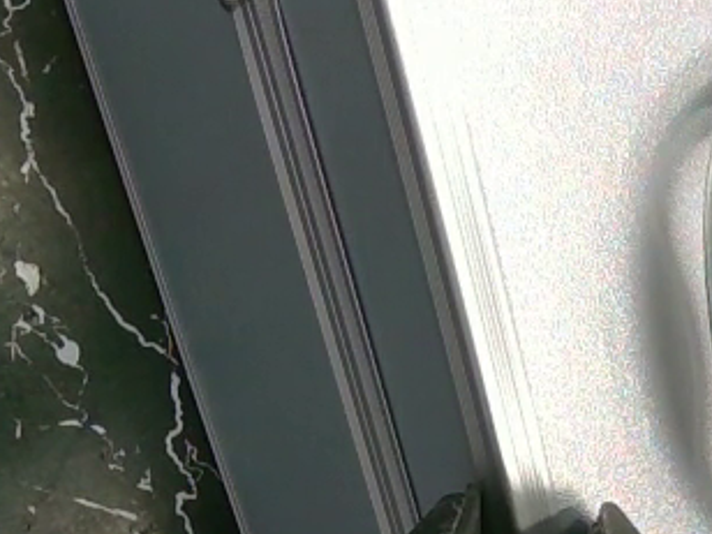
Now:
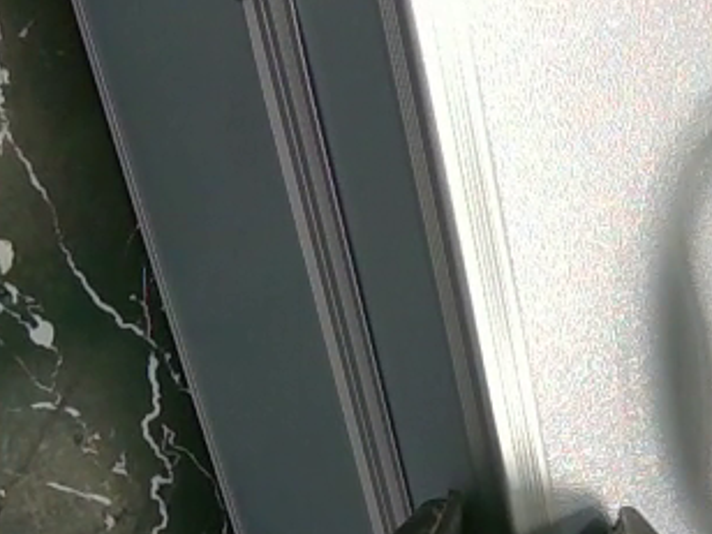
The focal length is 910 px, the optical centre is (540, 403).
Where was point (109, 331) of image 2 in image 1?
[132, 350]
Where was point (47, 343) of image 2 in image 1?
[73, 362]
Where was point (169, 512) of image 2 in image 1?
[194, 527]
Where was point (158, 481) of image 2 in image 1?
[182, 497]
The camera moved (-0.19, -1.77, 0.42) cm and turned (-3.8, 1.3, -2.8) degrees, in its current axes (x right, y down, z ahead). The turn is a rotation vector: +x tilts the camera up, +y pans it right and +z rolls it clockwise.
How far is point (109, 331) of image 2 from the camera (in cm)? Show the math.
Match in image 1: (132, 350)
Lens distortion: small
Corrected for the turn = (132, 350) rotated by (3.8, -1.3, 2.8) degrees = (109, 267)
Disparity in y = 267 - 331 = -64 px
Pixels from centre = 267 - 403 = -136 px
Depth = (focal length * move down - pixels from centre * move ahead) / disparity = (910 * (-1.77) - (-136) * 0.42) / (-64) = (-1610.7 - (-57.12)) / (-64) = -1553.58 / (-64) = 24.3 cm
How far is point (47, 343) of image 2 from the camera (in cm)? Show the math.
Match in image 1: (73, 362)
Lens distortion: small
Corrected for the turn = (73, 362) rotated by (3.8, -1.3, 2.8) degrees = (48, 277)
Disparity in y = 277 - 343 = -66 px
Pixels from centre = 277 - 403 = -126 px
Depth = (focal length * move down - pixels from centre * move ahead) / disparity = (910 * (-1.77) - (-126) * 0.42) / (-66) = (-1610.7 - (-52.92)) / (-66) = -1557.78 / (-66) = 23.6 cm
